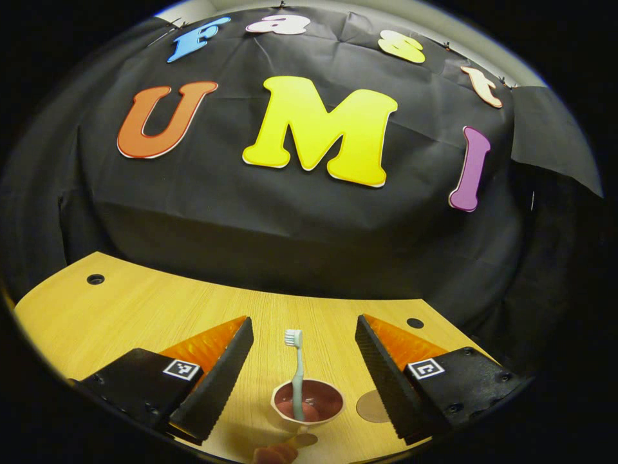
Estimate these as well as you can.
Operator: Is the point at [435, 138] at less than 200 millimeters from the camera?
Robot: No
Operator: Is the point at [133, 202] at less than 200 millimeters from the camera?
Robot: No
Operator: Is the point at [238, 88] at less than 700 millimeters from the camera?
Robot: Yes
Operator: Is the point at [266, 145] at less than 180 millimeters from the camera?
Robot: No
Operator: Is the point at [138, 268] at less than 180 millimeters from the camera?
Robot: No
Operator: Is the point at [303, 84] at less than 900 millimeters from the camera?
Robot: Yes
